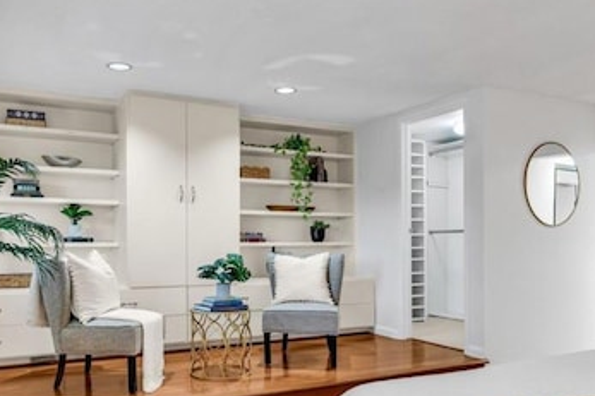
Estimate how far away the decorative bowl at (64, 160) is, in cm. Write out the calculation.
Endpoints: (42, 160), (82, 162)
Real span: about 33.3 cm
Apparent span = sqrt((82 - 42)^2 + (162 - 160)^2) = 40 px
Focal length: about 540 px
Distance = focal length * real span / apparent span = 540 * 33.3 / 40 = 449.6 cm
